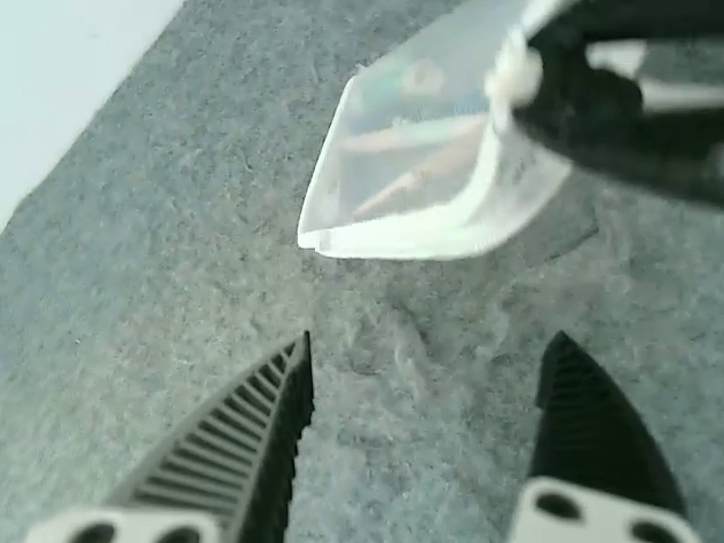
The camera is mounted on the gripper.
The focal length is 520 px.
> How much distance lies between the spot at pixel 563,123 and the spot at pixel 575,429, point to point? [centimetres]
roughly 6.6 centimeters
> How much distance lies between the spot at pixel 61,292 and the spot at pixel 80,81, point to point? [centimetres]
roughly 20.1 centimeters
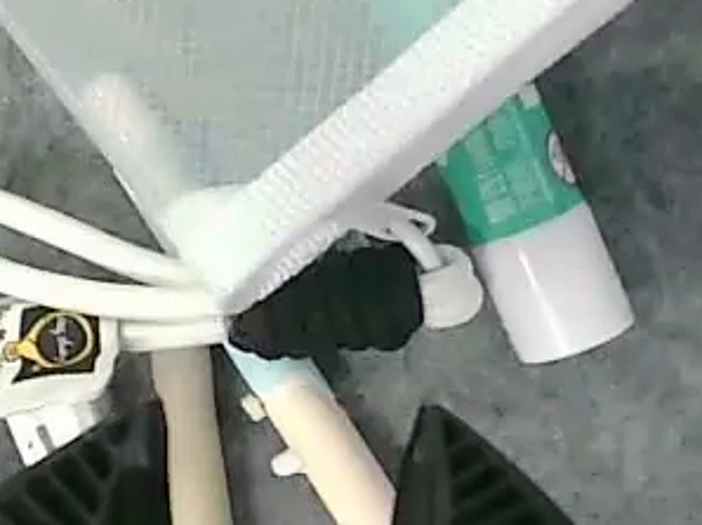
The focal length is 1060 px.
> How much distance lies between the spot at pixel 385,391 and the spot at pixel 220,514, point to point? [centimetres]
roughly 3.9 centimeters
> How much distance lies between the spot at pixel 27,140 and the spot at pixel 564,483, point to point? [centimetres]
roughly 11.8 centimeters
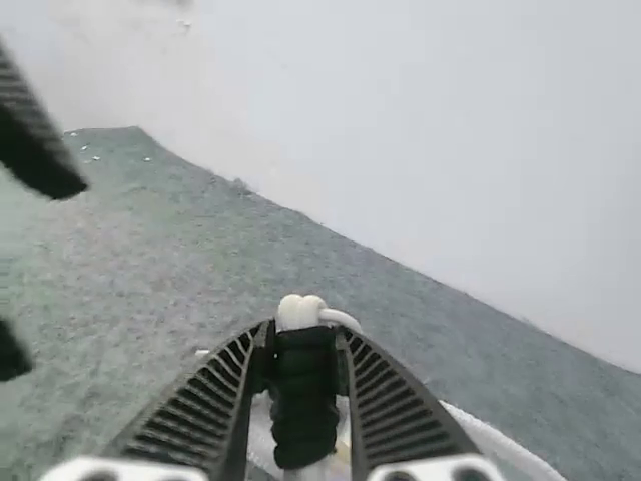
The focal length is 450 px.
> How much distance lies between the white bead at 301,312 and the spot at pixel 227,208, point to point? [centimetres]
roughly 41.4 centimeters
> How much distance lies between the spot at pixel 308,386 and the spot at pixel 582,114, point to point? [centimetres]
roughly 36.0 centimeters
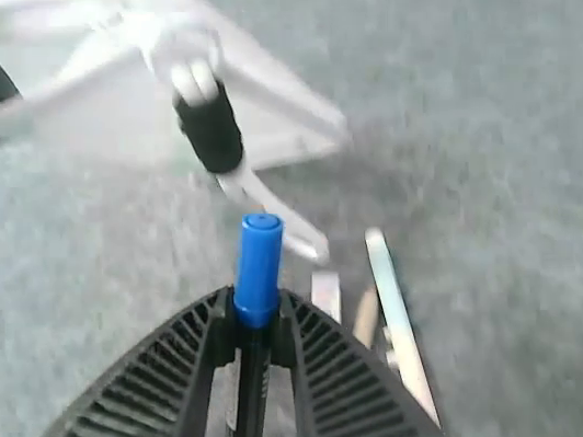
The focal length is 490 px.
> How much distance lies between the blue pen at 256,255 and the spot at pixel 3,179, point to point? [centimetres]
roughly 43.3 centimeters
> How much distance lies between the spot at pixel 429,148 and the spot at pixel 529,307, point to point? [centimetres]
roughly 12.3 centimeters
